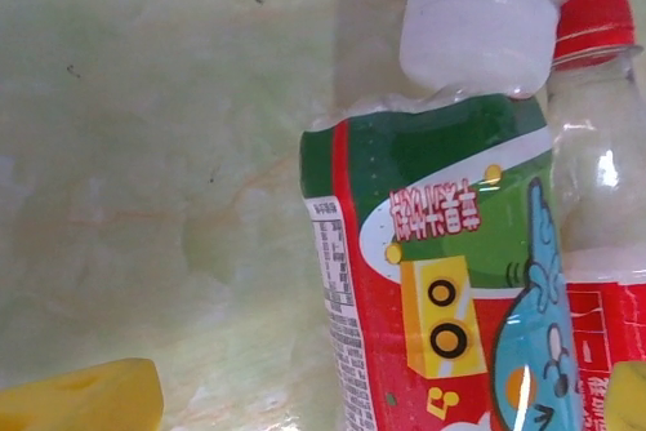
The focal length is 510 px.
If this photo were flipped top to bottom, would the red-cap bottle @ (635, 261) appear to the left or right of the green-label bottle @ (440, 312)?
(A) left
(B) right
B
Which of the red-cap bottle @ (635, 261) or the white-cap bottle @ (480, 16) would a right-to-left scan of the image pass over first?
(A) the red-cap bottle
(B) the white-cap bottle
A
